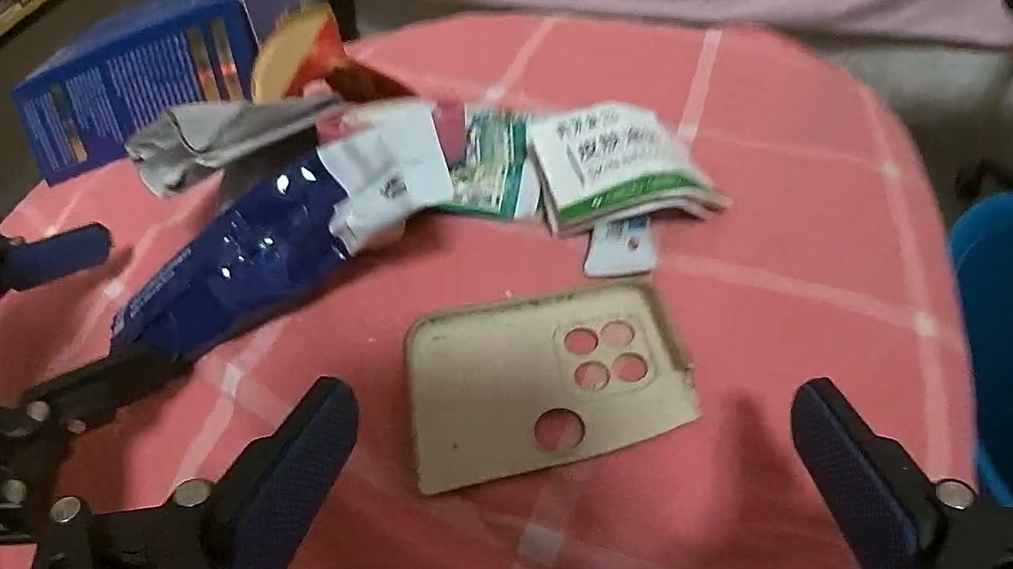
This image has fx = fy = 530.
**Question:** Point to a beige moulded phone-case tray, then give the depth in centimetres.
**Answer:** 488,394, 13.0 centimeters

